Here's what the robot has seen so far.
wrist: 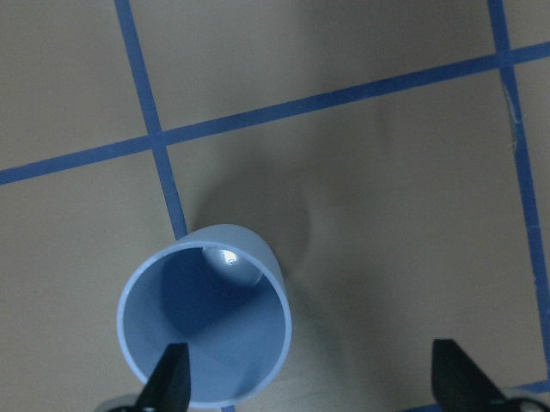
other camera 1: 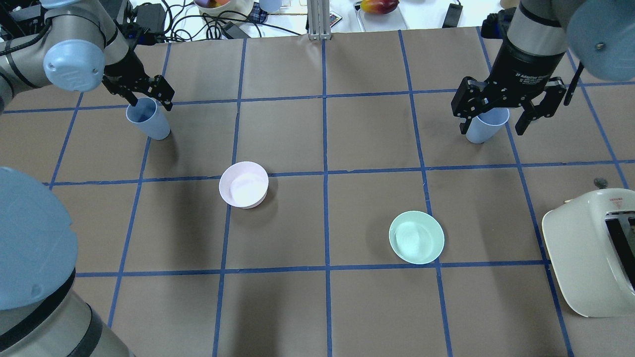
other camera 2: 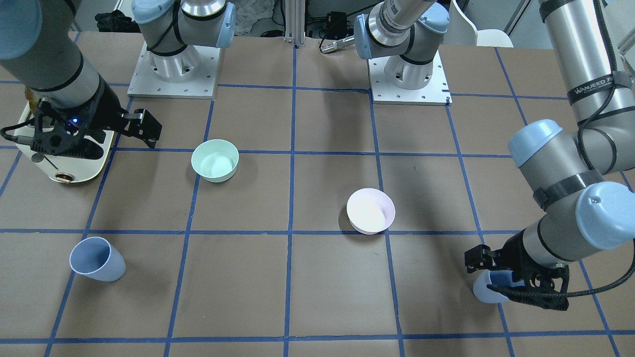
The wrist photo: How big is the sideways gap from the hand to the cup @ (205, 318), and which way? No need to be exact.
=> left 6 cm
